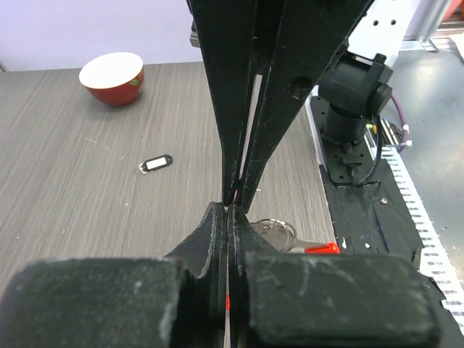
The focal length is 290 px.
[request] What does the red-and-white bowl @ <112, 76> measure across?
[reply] About 11.5 centimetres
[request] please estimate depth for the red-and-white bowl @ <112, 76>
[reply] About 55.2 centimetres
